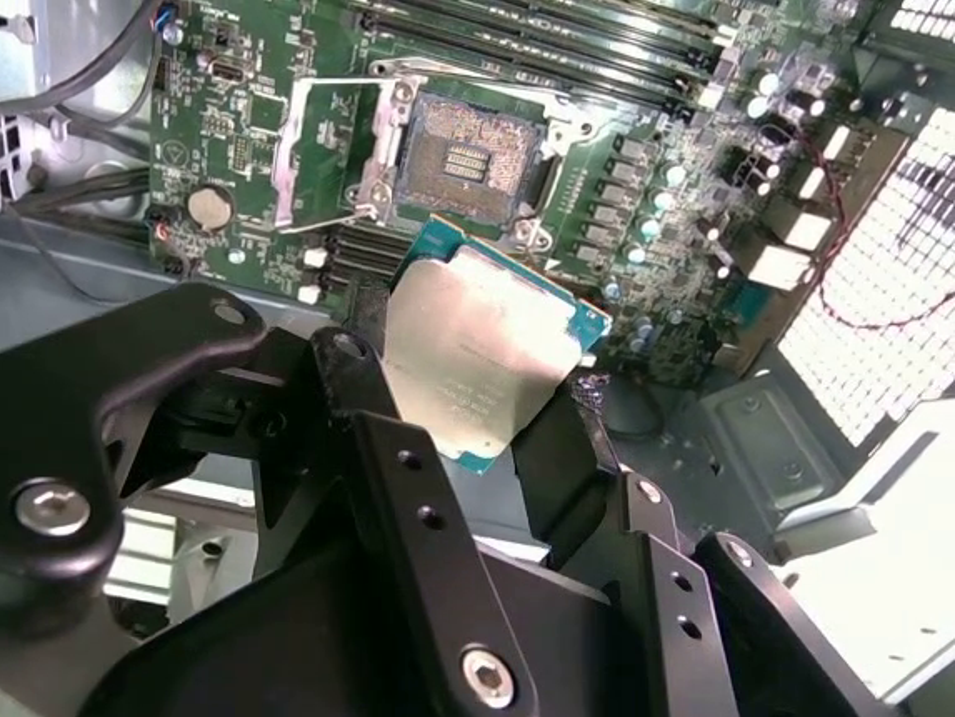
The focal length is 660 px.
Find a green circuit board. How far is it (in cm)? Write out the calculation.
Position in the image: (657, 105)
Opposite edges: (152, 190), (757, 190)
Span in the image = 757 − 152 = 605 px
True span ≈ 28.5 cm
Distance from the camera = focal length × true span ÷ span in the image = 660 × 28.5 ÷ 605 = 31.1 cm
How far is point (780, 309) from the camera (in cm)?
31.4
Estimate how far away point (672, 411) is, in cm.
34.6
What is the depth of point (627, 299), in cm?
34.1
